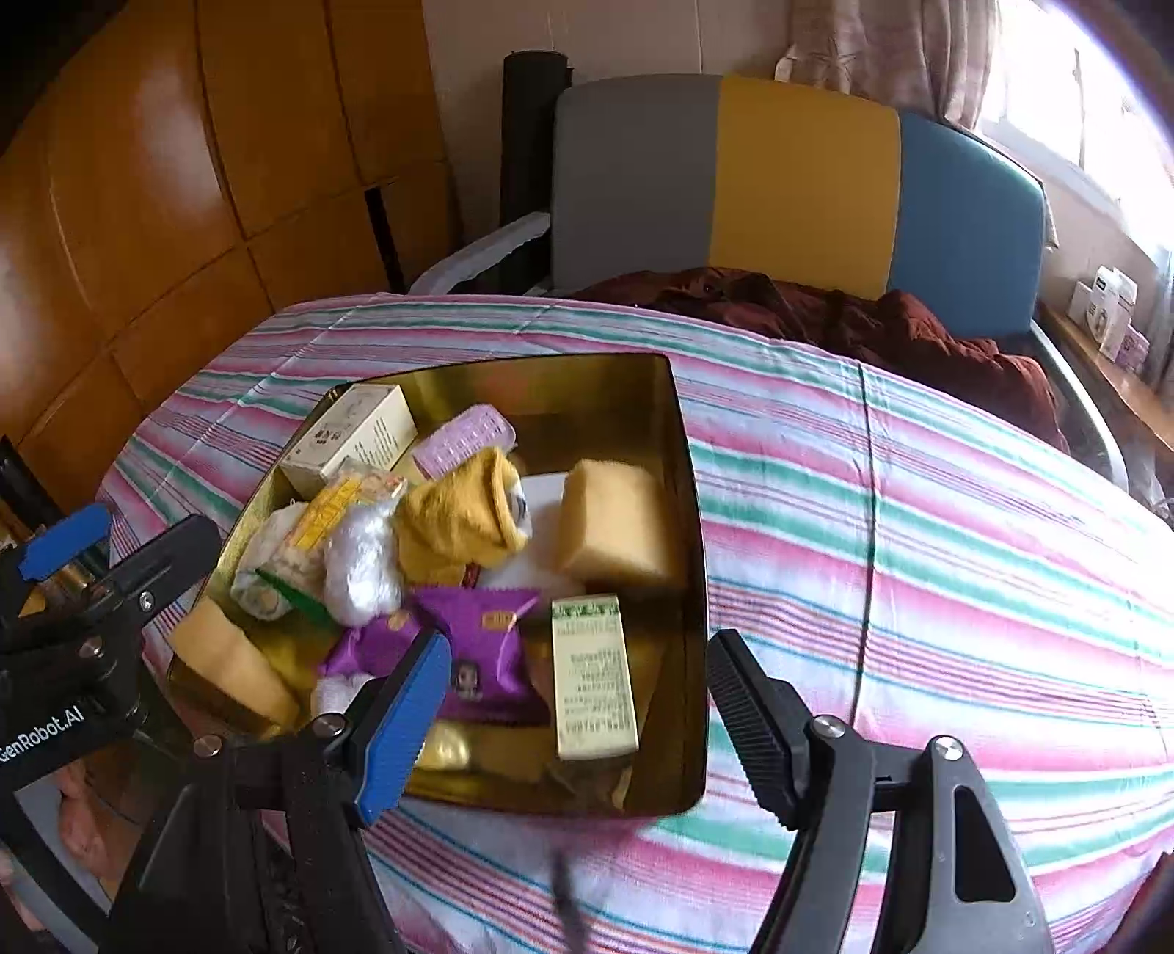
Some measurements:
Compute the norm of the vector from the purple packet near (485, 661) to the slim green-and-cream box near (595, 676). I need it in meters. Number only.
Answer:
0.05
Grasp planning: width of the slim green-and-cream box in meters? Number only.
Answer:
0.03
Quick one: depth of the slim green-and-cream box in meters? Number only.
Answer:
0.17
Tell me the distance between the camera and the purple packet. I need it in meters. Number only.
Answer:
0.18
